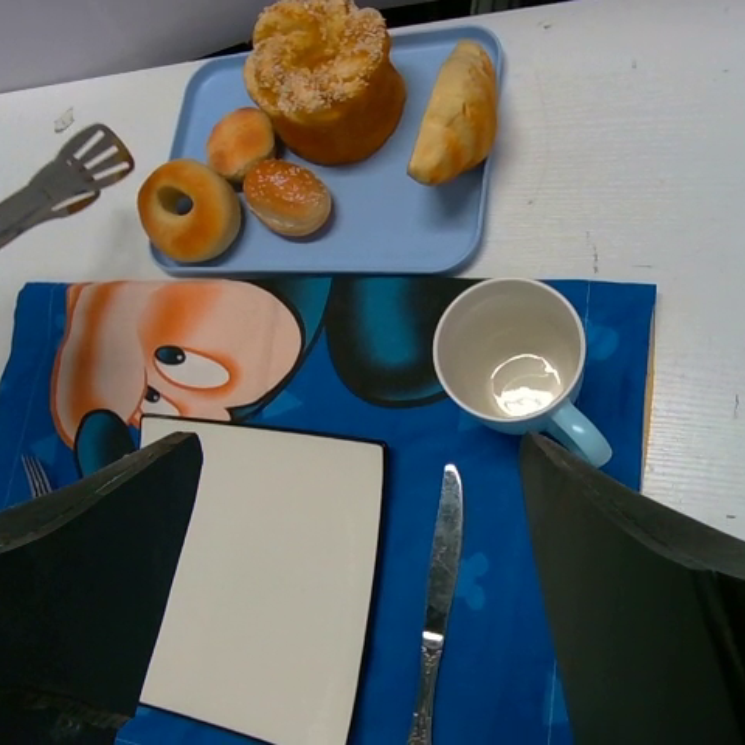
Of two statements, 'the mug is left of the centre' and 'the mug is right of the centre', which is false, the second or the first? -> the first
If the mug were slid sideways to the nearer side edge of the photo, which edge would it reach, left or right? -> right
